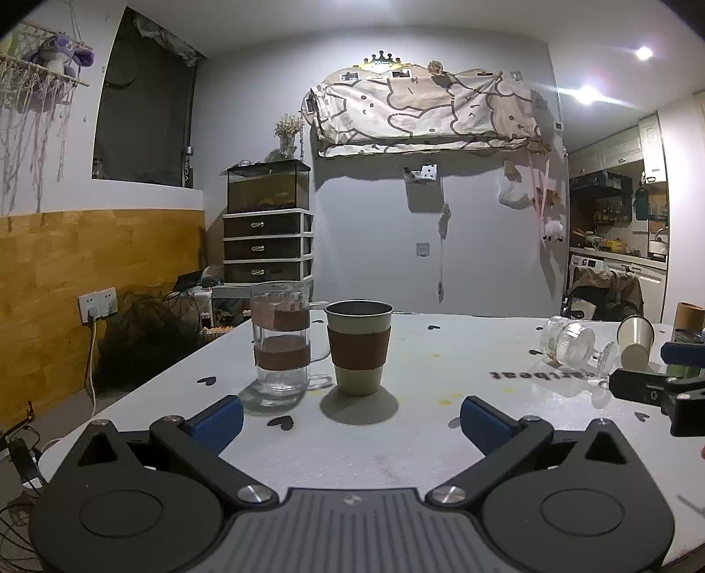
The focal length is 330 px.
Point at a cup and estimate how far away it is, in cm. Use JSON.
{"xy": [358, 325], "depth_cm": 36.7}
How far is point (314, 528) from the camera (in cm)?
5.1
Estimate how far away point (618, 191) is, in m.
2.179
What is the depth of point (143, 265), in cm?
104.5
